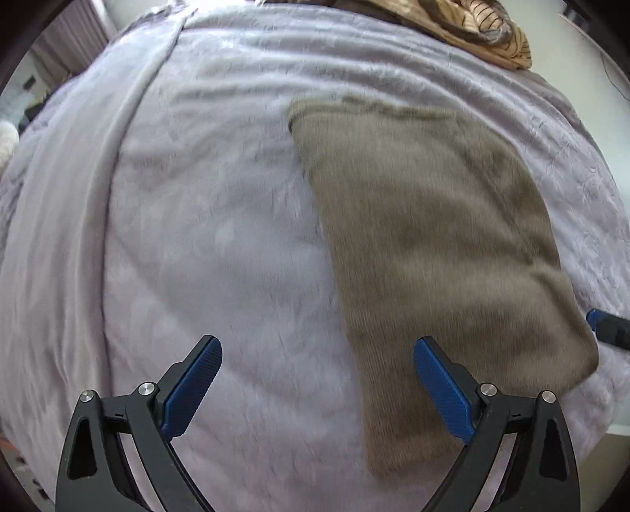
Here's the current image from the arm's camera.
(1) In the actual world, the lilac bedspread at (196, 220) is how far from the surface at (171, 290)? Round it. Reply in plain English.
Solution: approx 6 centimetres
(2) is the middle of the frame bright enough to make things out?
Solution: Yes, it's lit well enough
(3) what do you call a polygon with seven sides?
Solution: A seven-sided polygon is called a heptagon.
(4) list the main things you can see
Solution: Gripper fingers with blue pads, brown folded fabric, pale purple bedding, patterned tan cloth
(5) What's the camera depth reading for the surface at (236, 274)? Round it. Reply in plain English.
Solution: It's roughly 18 centimetres from the lens.
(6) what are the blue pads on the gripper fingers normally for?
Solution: Gripping objects without slipping
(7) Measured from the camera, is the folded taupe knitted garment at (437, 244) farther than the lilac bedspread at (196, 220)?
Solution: no
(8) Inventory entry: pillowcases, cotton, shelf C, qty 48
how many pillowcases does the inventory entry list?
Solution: The entry lists 48 pillowcases.
